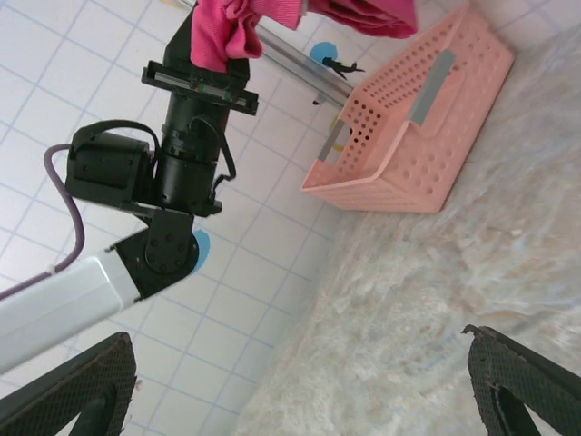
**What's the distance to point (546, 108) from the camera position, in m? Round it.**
0.30 meters

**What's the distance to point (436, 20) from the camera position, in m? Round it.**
0.40 meters

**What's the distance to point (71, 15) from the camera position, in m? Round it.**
0.55 meters

